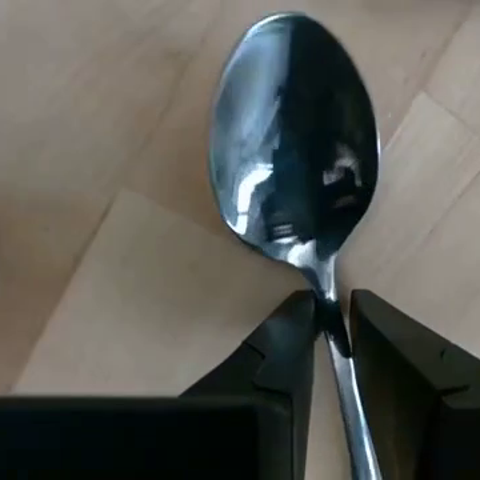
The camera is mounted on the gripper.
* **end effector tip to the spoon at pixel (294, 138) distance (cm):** 4.5
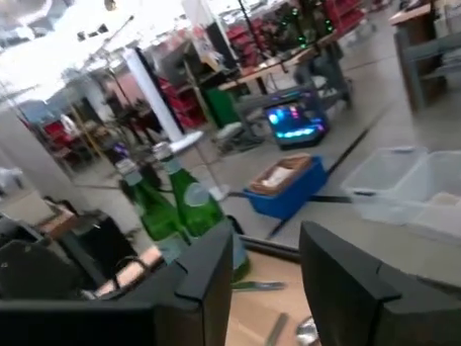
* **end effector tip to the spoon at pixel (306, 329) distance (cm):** 41.5
